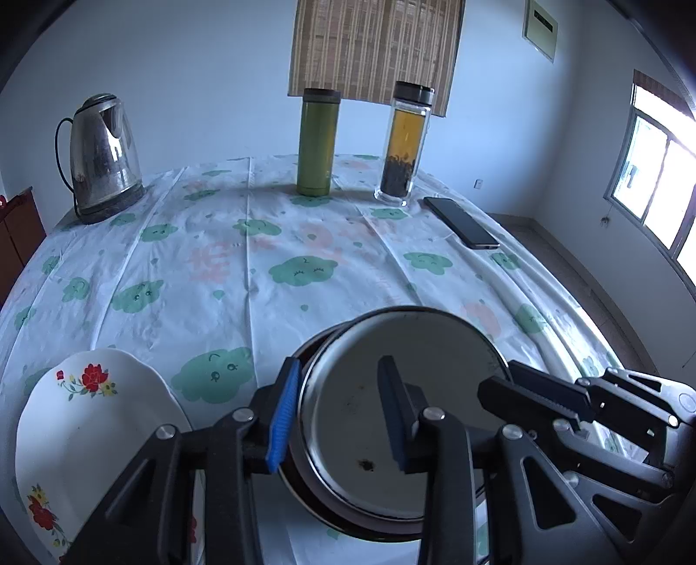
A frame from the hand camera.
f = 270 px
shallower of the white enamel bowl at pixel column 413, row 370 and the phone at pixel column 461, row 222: The white enamel bowl.
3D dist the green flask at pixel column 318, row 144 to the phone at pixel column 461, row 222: 273 millimeters.
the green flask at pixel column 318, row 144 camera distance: 369 millimeters.
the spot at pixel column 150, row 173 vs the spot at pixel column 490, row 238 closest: The spot at pixel column 490, row 238.
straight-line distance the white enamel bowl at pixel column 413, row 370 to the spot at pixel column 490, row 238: 362 millimeters.
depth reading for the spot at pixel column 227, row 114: 1225 millimeters.
